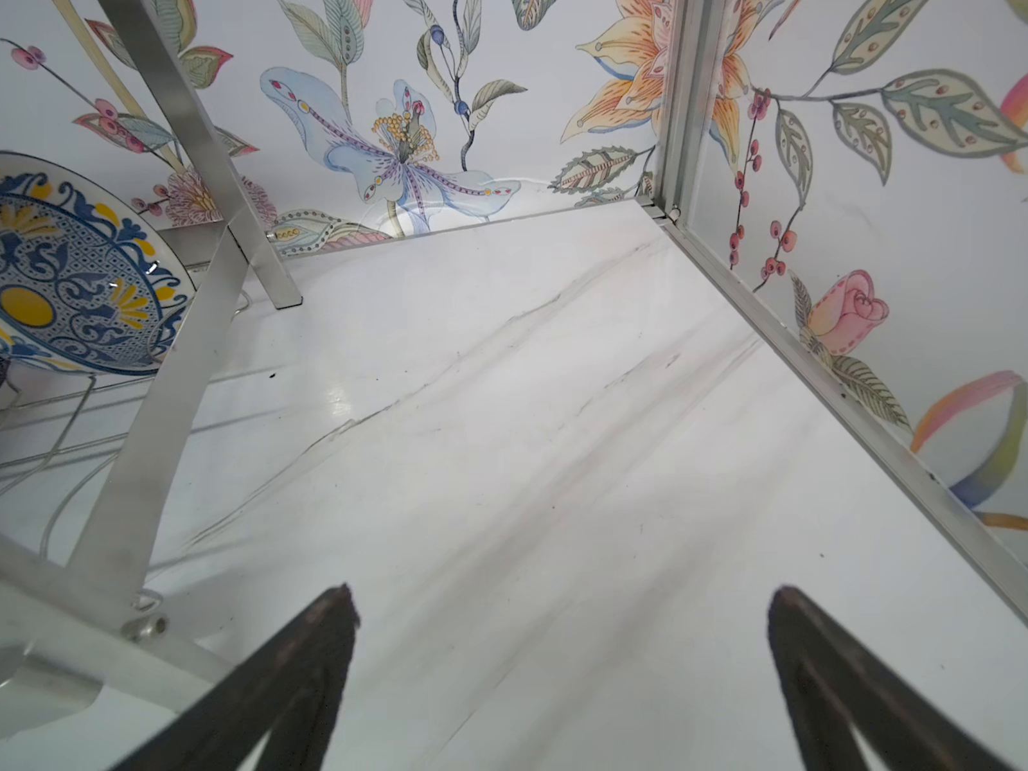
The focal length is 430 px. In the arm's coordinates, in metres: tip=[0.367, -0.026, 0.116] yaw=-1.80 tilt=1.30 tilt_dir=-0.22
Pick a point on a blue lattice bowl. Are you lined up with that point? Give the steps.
Blue lattice bowl: at (72, 284)
Spot straight below the gripper: (562, 721)
Gap right in the image ≈ -0.295 m
Gap up in the image ≈ 0.194 m
Image right, in the arm's axes = (cos(yaw), sin(yaw)) = (cos(-1.80), sin(-1.80)) = (-0.227, -0.974)
Image up, in the arm's axes = (-sin(yaw), cos(yaw)) = (0.974, -0.227)
Move = gap right * image right + gap up * image up = -0.295 * (-0.227, -0.974) + 0.194 * (0.974, -0.227) = (0.256, 0.243) m
New position = tip + move = (0.367, -0.026) + (0.256, 0.243) = (0.623, 0.217) m
Distance to move = sqrt(0.256^2 + 0.243^2) = 0.353 m
Lined up (within 0.02 m)? 0.353 >= 0.02, so no
